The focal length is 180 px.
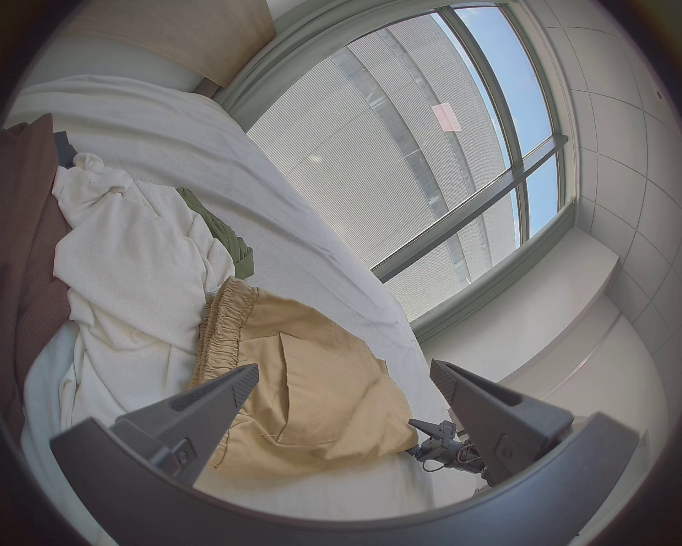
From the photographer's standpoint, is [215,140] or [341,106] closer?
[215,140]

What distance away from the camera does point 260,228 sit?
0.381 meters

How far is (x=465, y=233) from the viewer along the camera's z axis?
1335 mm

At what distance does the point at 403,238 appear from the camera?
1.402 m

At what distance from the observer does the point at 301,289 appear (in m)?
0.381

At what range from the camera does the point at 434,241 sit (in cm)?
130.6

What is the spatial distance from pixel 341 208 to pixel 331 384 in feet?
3.753

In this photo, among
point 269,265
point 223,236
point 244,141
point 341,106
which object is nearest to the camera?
point 223,236

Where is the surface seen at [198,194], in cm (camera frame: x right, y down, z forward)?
(-24.5, -13.5, 25.3)

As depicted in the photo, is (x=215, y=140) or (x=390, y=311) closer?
(x=215, y=140)

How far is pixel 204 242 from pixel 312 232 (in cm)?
52.1

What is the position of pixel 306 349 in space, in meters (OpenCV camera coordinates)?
(-0.043, 0.095, 0.218)

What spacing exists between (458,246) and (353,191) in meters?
0.998

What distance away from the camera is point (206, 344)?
0.120m

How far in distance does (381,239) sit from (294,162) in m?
0.813

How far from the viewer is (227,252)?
205 millimetres

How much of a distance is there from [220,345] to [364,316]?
0.518 metres

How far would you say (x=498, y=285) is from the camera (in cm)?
155.0

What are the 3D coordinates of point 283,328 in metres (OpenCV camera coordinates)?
(-0.066, 0.065, 0.205)

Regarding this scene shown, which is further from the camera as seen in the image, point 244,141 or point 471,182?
point 471,182

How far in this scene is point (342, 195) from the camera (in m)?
1.149

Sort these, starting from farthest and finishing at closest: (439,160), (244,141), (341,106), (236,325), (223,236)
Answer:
(439,160) > (341,106) > (244,141) > (223,236) > (236,325)

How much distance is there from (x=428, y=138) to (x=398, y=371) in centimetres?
136.5
